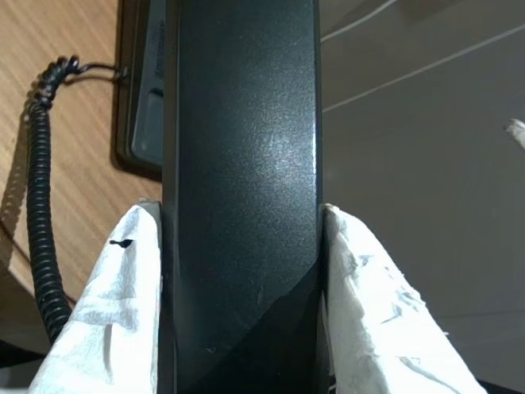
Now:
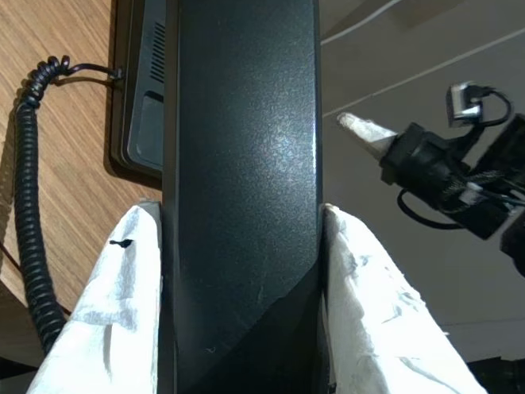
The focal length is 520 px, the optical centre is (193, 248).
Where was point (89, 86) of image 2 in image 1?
[96, 85]
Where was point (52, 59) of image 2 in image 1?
[61, 60]
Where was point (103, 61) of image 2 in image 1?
[110, 59]
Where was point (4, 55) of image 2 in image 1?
[14, 54]
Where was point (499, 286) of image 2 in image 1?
[503, 279]
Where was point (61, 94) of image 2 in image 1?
[70, 92]
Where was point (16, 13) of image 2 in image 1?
[25, 13]
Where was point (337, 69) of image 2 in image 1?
[344, 62]
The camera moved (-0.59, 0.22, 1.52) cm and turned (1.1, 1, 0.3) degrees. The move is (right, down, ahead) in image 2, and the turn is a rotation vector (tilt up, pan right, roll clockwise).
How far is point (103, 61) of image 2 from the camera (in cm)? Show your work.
Same point in image 1: (110, 59)
Lens distortion: small
Corrected for the turn = (110, 59) rotated by (-1.1, -1, -0.3) degrees = (100, 70)
Parallax in y = 70 - 61 = 9 px, too small to triangulate
Depth: about 43.1 cm
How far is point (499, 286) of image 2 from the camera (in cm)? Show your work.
Same point in image 1: (503, 279)
Lens distortion: small
Corrected for the turn = (503, 279) rotated by (-1.1, -1, -0.3) degrees = (491, 287)
Parallax in x = 491 - 499 = -8 px, too small to triangulate
Depth: about 91.7 cm
